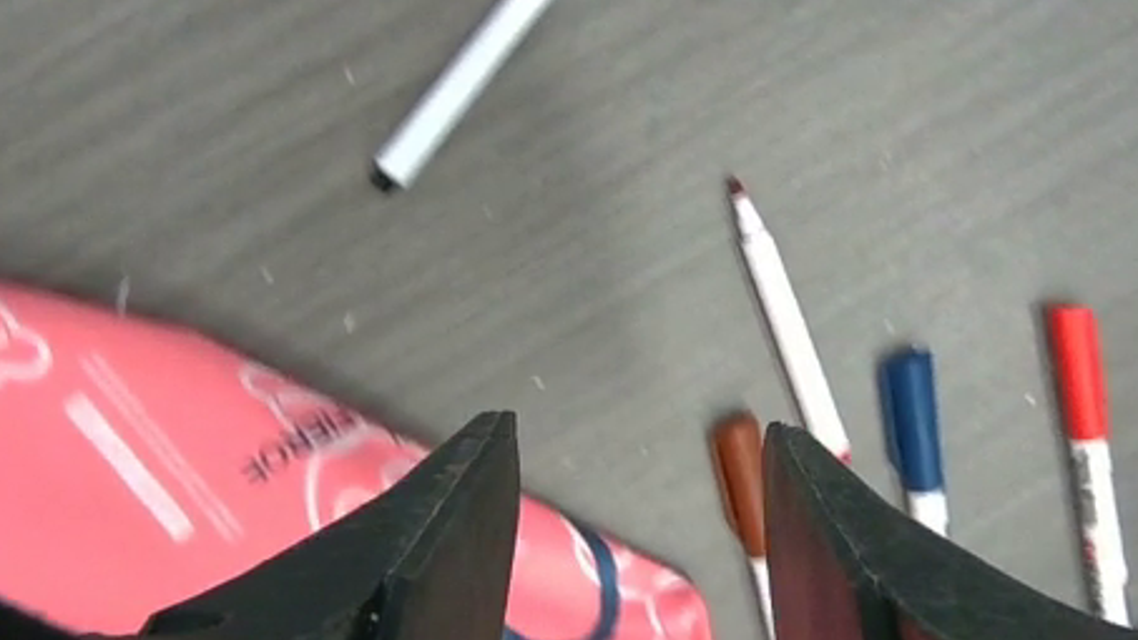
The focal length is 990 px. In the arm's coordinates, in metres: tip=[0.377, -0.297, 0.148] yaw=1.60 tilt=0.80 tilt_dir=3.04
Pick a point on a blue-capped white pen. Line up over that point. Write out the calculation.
Blue-capped white pen: pixel (905, 370)
Going straight down, the gripper lands at: (582, 339)
Gap right in the picture ≈ 0.091 m
Gap up in the picture ≈ -0.008 m
Picture right, in the arm's axes = (cos(yaw), sin(yaw)) = (cos(1.60), sin(1.60)) = (-0.029, 1.000)
Picture up, in the arm's axes = (-sin(yaw), cos(yaw)) = (-1.000, -0.029)
Move = gap right * picture right + gap up * picture up = 0.091 * (-0.029, 1.000) + (-0.008) * (-1.000, -0.029) = (0.005, 0.091) m
Goal = tip + move = (0.377, -0.297) + (0.005, 0.091) = (0.382, -0.206) m
Length of the move = sqrt(0.005^2 + 0.091^2) = 0.091 m
Already lined up (within 0.02 m)? 0.091 >= 0.02, so no
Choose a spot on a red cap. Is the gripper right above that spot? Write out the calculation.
Red cap: pixel (1071, 325)
Going straight down, the gripper lands at: (582, 339)
Gap right in the picture ≈ 0.141 m
Gap up in the picture ≈ 0.005 m
Picture right, in the arm's axes = (cos(yaw), sin(yaw)) = (cos(1.60), sin(1.60)) = (-0.029, 1.000)
Picture up, in the arm's axes = (-sin(yaw), cos(yaw)) = (-1.000, -0.029)
Move = gap right * picture right + gap up * picture up = 0.141 * (-0.029, 1.000) + 0.005 * (-1.000, -0.029) = (-0.009, 0.141) m
Goal = tip + move = (0.377, -0.297) + (-0.009, 0.141) = (0.368, -0.156) m
Length of the move = sqrt((-0.009)^2 + 0.141^2) = 0.141 m
Lined up (within 0.02 m)? 0.141 >= 0.02, so no
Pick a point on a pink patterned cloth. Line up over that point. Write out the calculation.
Pink patterned cloth: pixel (66, 458)
Going straight down, the gripper lands at: (582, 339)
Gap right in the picture ≈ -0.126 m
Gap up in the picture ≈ -0.024 m
Picture right, in the arm's axes = (cos(yaw), sin(yaw)) = (cos(1.60), sin(1.60)) = (-0.029, 1.000)
Picture up, in the arm's axes = (-sin(yaw), cos(yaw)) = (-1.000, -0.029)
Move = gap right * picture right + gap up * picture up = -0.126 * (-0.029, 1.000) + (-0.024) * (-1.000, -0.029) = (0.028, -0.125) m
Goal = tip + move = (0.377, -0.297) + (0.028, -0.125) = (0.405, -0.422) m
Length of the move = sqrt(0.028^2 + (-0.125)^2) = 0.128 m
Already lined up (within 0.02 m)? 0.128 >= 0.02, so no
